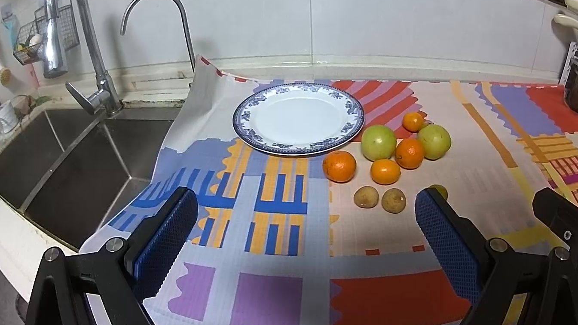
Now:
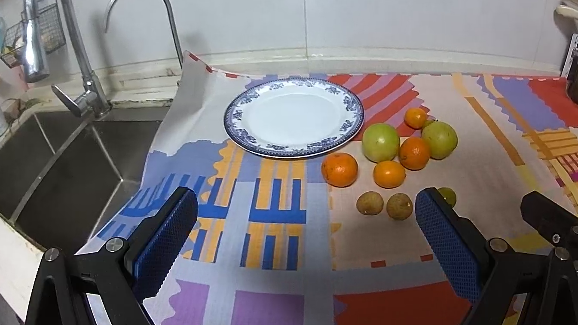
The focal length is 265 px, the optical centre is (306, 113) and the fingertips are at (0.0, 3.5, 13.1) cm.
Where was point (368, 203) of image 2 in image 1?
[364, 197]
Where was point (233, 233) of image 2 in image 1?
[239, 222]
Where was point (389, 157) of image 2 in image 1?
[386, 156]
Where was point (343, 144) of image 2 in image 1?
[343, 144]
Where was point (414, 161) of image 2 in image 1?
[409, 160]
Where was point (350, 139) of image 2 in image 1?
[350, 139]
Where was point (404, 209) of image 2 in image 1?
[398, 203]
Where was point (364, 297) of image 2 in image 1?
[358, 281]
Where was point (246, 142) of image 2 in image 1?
[253, 140]
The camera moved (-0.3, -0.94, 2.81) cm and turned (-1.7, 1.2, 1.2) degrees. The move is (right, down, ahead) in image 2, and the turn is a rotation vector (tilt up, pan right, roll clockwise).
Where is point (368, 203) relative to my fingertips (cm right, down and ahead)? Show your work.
Match in image 1: (364, 197)
Lens distortion: too large to triangulate
Depth by eye ≈ 25.6 cm
Right of the camera ≈ 6.4 cm
Down from the camera ≈ 9.2 cm
From the fingertips = (right, down, depth) - fingertips = (6.4, 9.2, 25.6) - (0.0, 3.5, 13.1) = (6.4, 5.7, 12.5) cm
Would the fingertips close on that exact spot? no
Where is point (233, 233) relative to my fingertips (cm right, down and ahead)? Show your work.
Match in image 1: (239, 222)
Lens distortion: too large to triangulate
Depth by eye ≈ 24.9 cm
Right of the camera ≈ -7.6 cm
Down from the camera ≈ 12.5 cm
From the fingertips = (right, down, depth) - fingertips = (-7.6, 12.5, 24.9) - (0.0, 3.5, 13.1) = (-7.6, 9.0, 11.8) cm
Would the fingertips close on that exact spot? no
